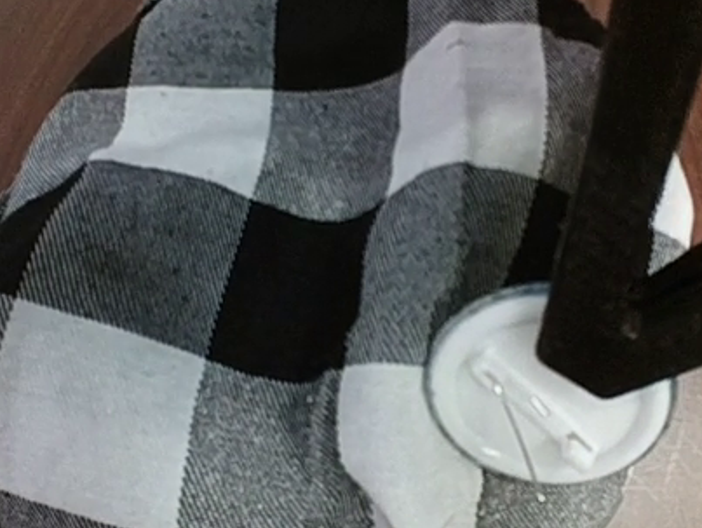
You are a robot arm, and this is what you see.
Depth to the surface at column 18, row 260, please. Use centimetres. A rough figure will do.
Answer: about 11 centimetres
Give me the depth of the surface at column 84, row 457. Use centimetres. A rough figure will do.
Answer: about 10 centimetres
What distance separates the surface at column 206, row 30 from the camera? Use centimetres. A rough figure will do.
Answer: about 15 centimetres
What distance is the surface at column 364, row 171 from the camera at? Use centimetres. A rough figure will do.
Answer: about 13 centimetres
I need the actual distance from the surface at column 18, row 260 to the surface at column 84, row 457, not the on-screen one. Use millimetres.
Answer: about 43 millimetres
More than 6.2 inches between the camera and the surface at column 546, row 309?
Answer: nope
